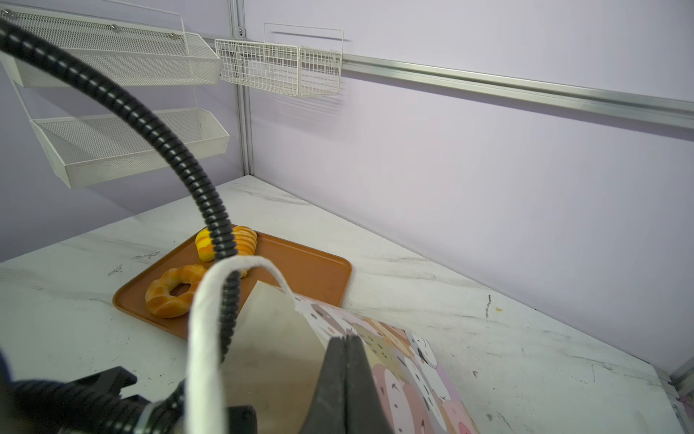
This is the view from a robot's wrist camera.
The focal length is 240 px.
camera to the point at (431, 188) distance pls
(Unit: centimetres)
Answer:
58.4 centimetres.
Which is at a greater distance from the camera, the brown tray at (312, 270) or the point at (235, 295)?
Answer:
The brown tray at (312, 270).
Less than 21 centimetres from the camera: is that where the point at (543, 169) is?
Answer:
No.
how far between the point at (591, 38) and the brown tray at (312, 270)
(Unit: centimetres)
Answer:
60.3 centimetres.
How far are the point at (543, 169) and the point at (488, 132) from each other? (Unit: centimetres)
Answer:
11.6 centimetres.
